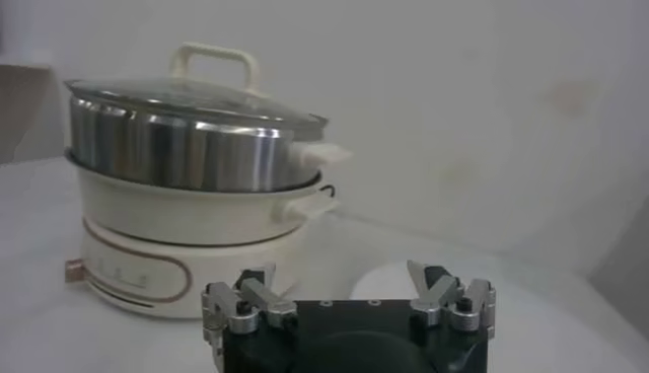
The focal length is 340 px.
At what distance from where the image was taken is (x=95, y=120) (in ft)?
0.943

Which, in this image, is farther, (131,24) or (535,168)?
(131,24)

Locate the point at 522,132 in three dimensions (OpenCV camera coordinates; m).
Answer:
(0.357, -0.107, 0.614)

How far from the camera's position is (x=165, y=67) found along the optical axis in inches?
30.93

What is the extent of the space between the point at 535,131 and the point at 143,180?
63.3 cm

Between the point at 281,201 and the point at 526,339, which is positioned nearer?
the point at 281,201

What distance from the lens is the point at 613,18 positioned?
54.2 centimetres

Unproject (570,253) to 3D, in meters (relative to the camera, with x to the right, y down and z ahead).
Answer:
(0.464, 0.122, 0.639)

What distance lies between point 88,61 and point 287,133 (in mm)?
818

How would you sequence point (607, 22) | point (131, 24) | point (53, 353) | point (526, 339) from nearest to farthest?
point (53, 353), point (526, 339), point (607, 22), point (131, 24)

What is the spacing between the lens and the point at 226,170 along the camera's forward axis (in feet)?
0.996

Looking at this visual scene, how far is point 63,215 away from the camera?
1.761ft

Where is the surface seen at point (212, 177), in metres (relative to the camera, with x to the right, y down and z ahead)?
(-0.104, -0.011, 0.301)

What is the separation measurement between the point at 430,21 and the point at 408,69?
90 millimetres

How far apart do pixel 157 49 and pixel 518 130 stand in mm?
799

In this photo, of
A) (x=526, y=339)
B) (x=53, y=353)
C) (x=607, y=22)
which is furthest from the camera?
(x=607, y=22)

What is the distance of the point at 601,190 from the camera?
0.600 meters

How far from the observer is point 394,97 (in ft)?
2.173

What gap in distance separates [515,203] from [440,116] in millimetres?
222

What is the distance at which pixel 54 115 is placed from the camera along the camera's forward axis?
0.925 meters

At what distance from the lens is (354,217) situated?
739 millimetres

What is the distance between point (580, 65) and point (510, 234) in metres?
0.322
